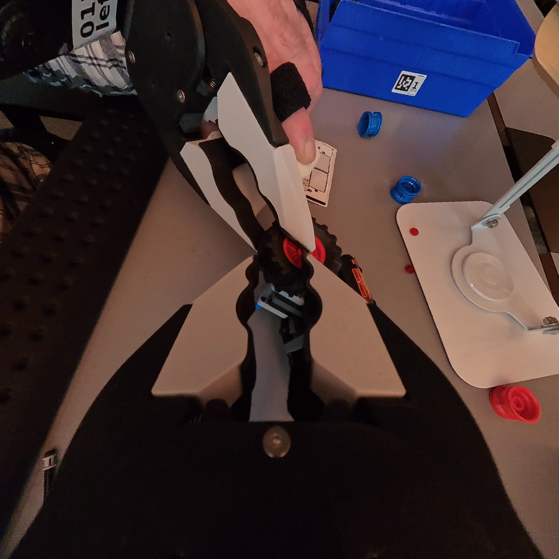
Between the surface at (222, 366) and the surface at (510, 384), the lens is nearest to the surface at (222, 366).
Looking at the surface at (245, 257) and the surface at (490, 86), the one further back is the surface at (490, 86).
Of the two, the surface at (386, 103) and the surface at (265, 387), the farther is the surface at (386, 103).
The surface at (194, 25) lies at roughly 10.8 cm from the camera.
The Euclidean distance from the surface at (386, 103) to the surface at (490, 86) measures 14.8 cm.
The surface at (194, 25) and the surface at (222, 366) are 14.9 cm apart.
